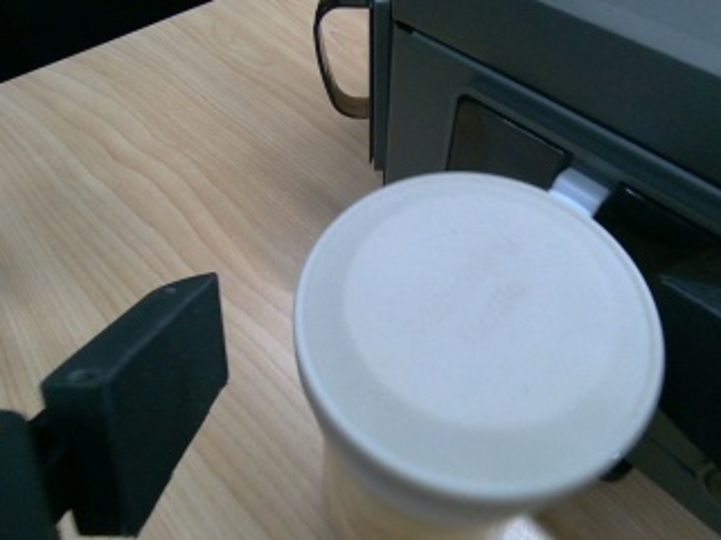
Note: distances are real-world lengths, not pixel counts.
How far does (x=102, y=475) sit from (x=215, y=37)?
40.2 centimetres

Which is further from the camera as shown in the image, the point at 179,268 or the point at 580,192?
the point at 179,268

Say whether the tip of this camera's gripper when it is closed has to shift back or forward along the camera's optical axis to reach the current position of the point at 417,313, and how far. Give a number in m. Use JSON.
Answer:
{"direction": "back", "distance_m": 0.030}

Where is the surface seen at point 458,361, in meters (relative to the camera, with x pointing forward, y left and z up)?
(0.076, -0.015, -0.014)

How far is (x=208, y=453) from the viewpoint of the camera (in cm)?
19.9

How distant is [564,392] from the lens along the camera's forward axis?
73 mm

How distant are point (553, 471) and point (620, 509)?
0.15 metres

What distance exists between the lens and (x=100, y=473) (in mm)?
64

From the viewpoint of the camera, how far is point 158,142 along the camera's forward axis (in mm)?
319

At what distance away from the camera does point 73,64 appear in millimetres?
378

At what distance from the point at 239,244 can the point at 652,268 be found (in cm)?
20.2

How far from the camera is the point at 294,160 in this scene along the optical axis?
304 mm

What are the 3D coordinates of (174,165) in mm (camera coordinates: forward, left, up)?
(306, 113, 64)

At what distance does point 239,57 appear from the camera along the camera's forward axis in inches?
14.86

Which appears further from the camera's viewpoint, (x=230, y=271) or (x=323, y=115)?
(x=323, y=115)

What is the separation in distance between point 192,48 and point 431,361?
1.278 ft

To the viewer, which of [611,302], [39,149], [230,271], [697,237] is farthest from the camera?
[39,149]

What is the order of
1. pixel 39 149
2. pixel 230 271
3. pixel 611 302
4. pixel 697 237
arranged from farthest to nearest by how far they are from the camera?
1. pixel 39 149
2. pixel 230 271
3. pixel 697 237
4. pixel 611 302

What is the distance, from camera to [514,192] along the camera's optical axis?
0.10m

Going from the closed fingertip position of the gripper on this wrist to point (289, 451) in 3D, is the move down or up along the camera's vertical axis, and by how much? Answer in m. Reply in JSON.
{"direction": "down", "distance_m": 0.066}

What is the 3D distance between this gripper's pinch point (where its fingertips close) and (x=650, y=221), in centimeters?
5.7

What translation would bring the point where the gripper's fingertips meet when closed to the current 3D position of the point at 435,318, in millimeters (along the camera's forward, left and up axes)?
(-31, 3, -1)

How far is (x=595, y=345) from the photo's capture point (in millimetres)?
77

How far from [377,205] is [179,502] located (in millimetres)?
155

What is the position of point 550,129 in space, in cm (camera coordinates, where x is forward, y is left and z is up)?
(12.4, -4.9, 3.6)

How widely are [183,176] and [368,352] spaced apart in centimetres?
25.5

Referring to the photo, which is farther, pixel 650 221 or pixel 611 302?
pixel 650 221
